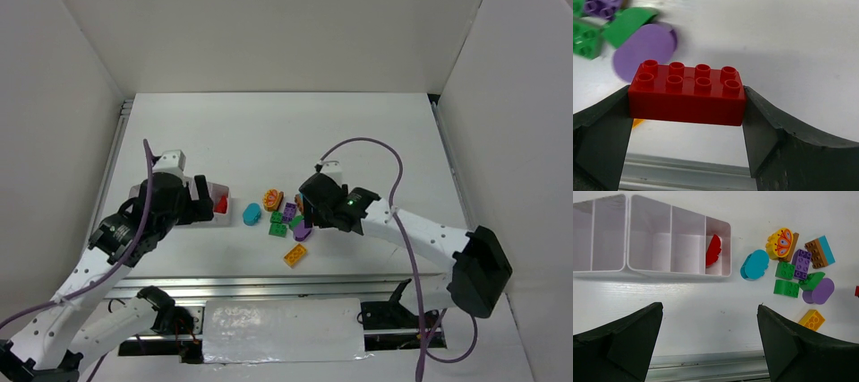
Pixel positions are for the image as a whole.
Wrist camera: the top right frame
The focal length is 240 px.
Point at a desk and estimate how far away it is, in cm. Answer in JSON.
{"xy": [789, 8], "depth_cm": 23.0}
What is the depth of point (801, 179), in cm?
6.2
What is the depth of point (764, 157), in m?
0.09
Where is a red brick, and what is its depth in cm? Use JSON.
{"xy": [687, 94], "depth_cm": 12.5}
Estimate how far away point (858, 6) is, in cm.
22.7
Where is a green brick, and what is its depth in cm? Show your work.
Location: (575, 35)
Edges: (574, 53), (584, 21)
Size in the image = √((584 − 574)² + (53 − 21)²) = 34 px
Real size ≈ 3.3 cm
Depth = focal length × real size / size in the image = 240 × 3.3 / 34 = 23.3 cm
